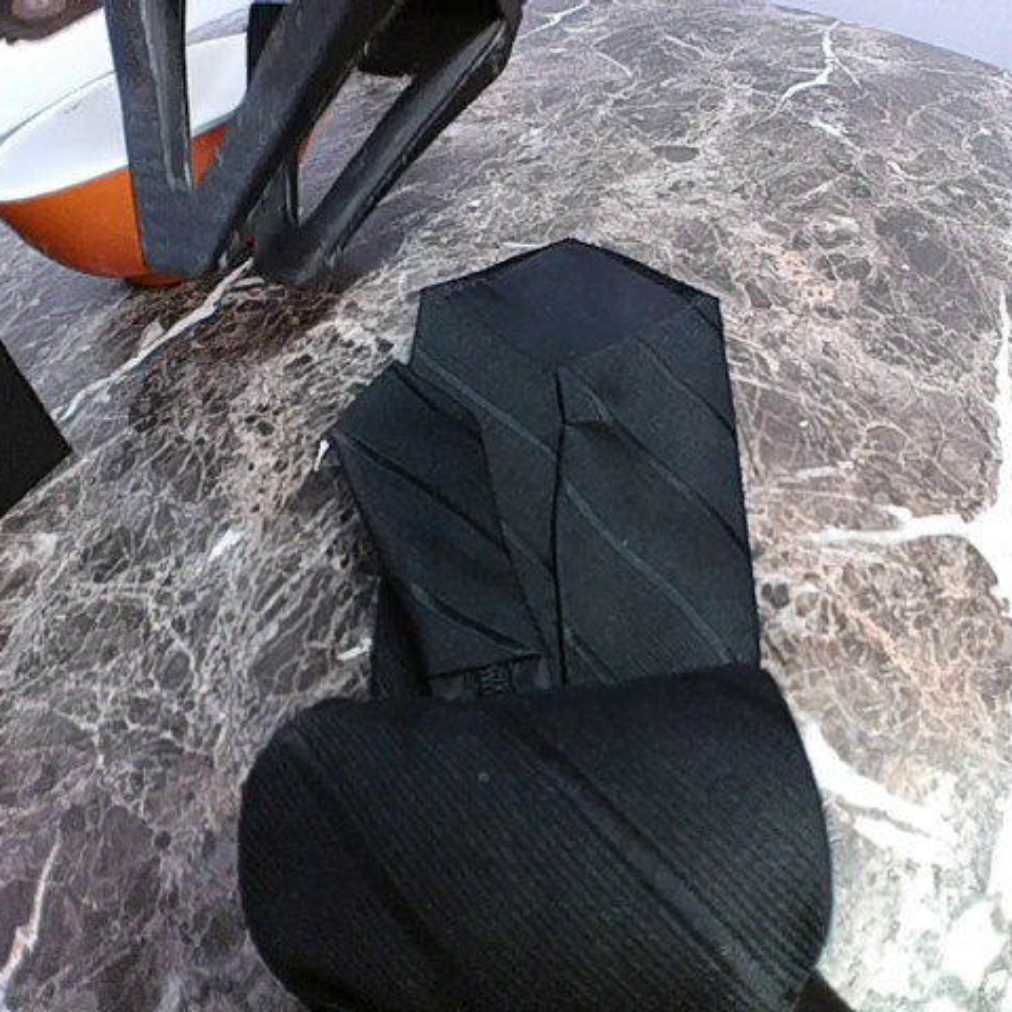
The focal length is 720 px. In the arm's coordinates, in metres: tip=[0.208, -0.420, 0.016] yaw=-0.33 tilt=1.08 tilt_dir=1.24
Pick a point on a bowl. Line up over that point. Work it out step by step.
Bowl: pixel (74, 201)
Going straight down, the gripper lands at: (577, 899)
Offset right in the image ≈ -0.124 m
Offset up in the image ≈ 0.137 m
Image right, in the arm's axes = (cos(yaw), sin(yaw)) = (cos(-0.33), sin(-0.33)) = (0.946, -0.324)
Image up, in the arm's axes = (-sin(yaw), cos(yaw)) = (0.324, 0.946)
Move = offset right × image right + offset up × image up = -0.124 × (0.946, -0.324) + 0.137 × (0.324, 0.946) = (-0.073, 0.170) m
Goal = tip + move = (0.208, -0.420) + (-0.073, 0.170) = (0.135, -0.250) m
Distance to move = √((-0.073)² + 0.170²) = 0.185 m
Lined up to begin with (within 0.02 m)? 0.185 ≥ 0.02, so no
